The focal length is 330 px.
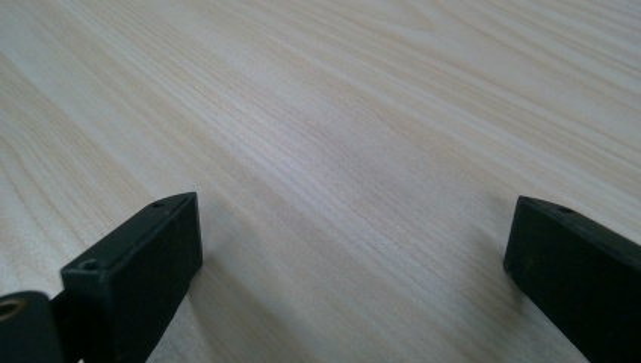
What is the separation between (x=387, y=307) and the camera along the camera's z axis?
0.093 m

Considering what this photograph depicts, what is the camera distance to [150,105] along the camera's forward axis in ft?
0.414

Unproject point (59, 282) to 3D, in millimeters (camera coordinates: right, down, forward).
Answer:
(-75, 29, 94)

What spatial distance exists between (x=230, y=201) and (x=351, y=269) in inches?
1.75

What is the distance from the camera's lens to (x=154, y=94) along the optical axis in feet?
0.422

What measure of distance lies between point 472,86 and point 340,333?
4.13 inches

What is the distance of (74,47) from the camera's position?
5.57 inches

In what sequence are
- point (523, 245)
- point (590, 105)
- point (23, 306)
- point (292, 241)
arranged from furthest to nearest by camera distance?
point (590, 105) → point (292, 241) → point (523, 245) → point (23, 306)

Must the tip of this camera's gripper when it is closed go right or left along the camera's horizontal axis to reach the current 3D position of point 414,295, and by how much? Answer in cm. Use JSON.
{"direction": "right", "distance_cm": 1.8}

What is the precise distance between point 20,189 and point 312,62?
11.4cm

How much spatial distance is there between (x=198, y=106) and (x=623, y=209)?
0.496 feet

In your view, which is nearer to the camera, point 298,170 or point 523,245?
point 523,245

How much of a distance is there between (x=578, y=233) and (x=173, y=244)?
0.265 feet

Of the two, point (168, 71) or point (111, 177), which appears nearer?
point (111, 177)

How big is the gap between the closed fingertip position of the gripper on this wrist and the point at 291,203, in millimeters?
19

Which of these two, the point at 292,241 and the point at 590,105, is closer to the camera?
the point at 292,241

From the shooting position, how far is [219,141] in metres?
0.118

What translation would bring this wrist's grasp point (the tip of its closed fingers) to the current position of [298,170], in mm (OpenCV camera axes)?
(-16, -10, 1)

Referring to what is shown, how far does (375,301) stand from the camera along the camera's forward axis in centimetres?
9.3

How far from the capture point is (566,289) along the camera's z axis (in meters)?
0.067

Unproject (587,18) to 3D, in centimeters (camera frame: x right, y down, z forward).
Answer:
(12.2, -7.4, 14.9)

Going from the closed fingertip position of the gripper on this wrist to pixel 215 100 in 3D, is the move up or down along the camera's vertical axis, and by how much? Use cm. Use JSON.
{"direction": "up", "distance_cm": 3.8}

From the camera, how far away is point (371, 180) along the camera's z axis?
0.111 metres

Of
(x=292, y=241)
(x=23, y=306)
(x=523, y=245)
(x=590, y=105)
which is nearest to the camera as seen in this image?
(x=23, y=306)

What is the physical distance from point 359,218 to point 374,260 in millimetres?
14

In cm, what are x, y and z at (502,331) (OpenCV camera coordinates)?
(5.0, 4.1, 8.9)

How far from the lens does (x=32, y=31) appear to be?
0.482 feet
